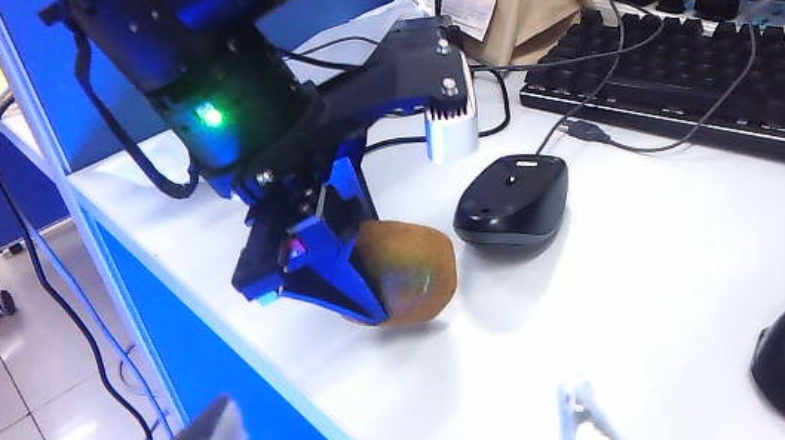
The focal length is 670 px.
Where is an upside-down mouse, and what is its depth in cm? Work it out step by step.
Pixel: (514, 199)
Edges: (461, 196), (565, 207)
Size in pixels = sqrt((565 - 461)^2 + (207 - 196)^2) = 105 px
Real size: about 6.7 cm
Distance = focal length * real size / size in pixels = 670 * 6.7 / 105 = 42.8 cm
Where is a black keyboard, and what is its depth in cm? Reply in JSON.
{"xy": [751, 94], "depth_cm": 48.7}
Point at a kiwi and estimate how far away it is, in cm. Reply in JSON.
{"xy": [411, 273], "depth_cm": 33.7}
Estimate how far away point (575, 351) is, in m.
0.35
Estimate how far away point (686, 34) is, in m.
0.56
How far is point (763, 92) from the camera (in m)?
0.48
